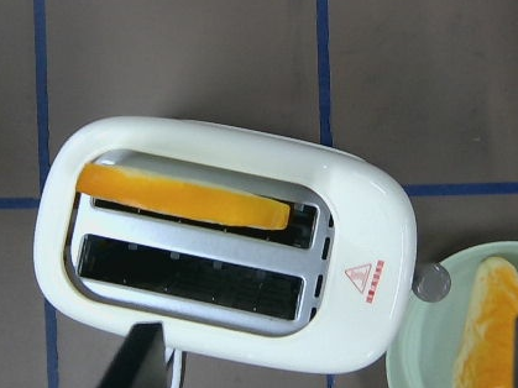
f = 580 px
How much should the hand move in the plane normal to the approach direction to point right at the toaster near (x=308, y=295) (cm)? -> Move 0.4 centimeters to the left and 6.0 centimeters down.
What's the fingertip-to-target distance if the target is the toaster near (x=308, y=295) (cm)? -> Estimated at 17.6 centimeters.
